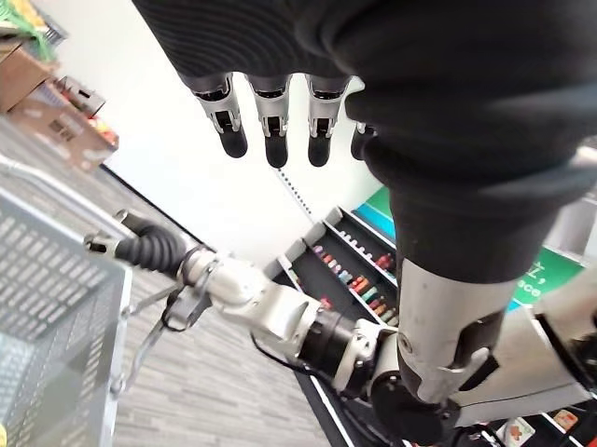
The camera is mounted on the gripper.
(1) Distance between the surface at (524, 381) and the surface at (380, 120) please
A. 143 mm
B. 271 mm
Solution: B
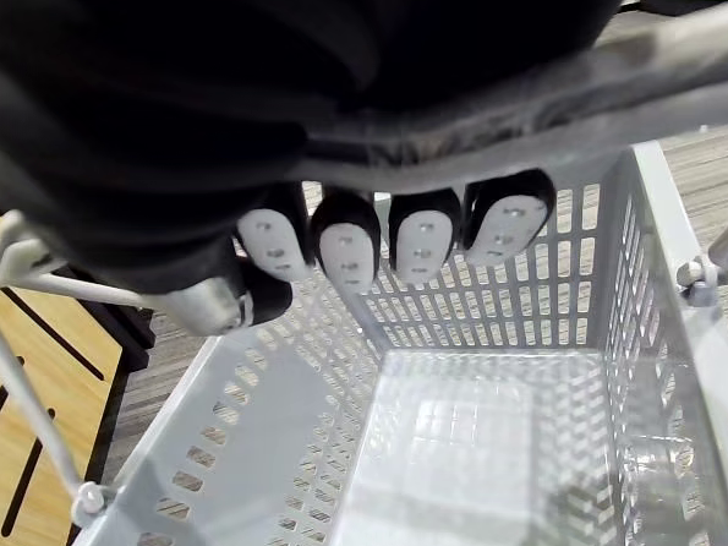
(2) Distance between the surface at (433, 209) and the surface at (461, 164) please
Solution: 20 mm.
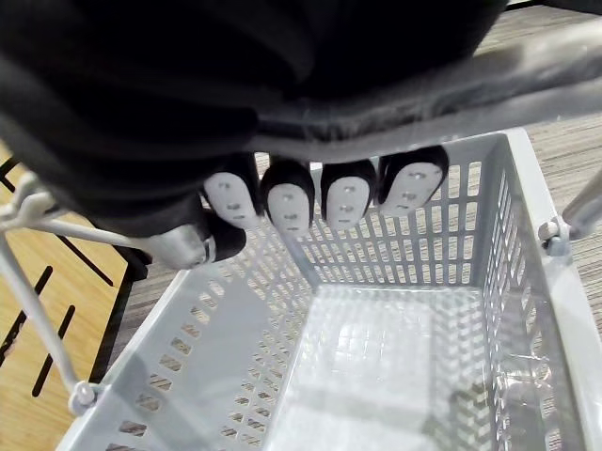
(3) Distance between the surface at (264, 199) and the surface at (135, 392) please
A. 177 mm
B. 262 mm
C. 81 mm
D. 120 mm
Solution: A
